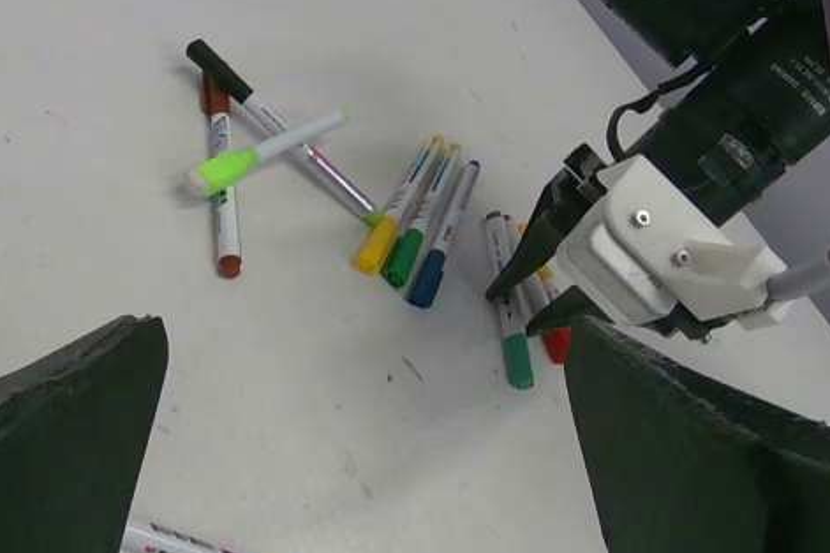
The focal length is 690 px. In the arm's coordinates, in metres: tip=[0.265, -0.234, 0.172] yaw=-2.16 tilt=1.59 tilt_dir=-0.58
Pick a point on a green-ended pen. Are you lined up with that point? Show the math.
Green-ended pen: at (397, 270)
Spot straight below the gripper: (158, 533)
Gap right in the image ≈ 0.096 m
Gap up in the image ≈ 0.153 m
Image right, in the arm's axes = (cos(yaw), sin(yaw)) = (cos(-2.16), sin(-2.16)) = (-0.556, -0.831)
Image up, in the arm's axes = (-sin(yaw), cos(yaw)) = (0.831, -0.556)
Move = gap right · image right + gap up · image up = 0.096 · (-0.556, -0.831) + 0.153 · (0.831, -0.556) = (0.074, -0.165) m
Target = tip + move = (0.265, -0.234) + (0.074, -0.165) = (0.339, -0.399) m
Length of the move = √(0.074² + (-0.165)²) = 0.181 m
Lined up (within 0.02 m)? 0.181 ≥ 0.02, so no
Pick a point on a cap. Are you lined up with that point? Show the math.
Cap: at (423, 291)
Spot straight below the gripper: (158, 533)
Gap right in the image ≈ 0.114 m
Gap up in the image ≈ 0.147 m
Image right, in the arm's axes = (cos(yaw), sin(yaw)) = (cos(-2.16), sin(-2.16)) = (-0.556, -0.831)
Image up, in the arm's axes = (-sin(yaw), cos(yaw)) = (0.831, -0.556)
Move = gap right · image right + gap up · image up = 0.114 · (-0.556, -0.831) + 0.147 · (0.831, -0.556) = (0.059, -0.176) m
Target = tip + move = (0.265, -0.234) + (0.059, -0.176) = (0.324, -0.410) m
Length of the move = √(0.059² + (-0.176)²) = 0.186 m
Lined up (within 0.02 m)? 0.186 ≥ 0.02, so no
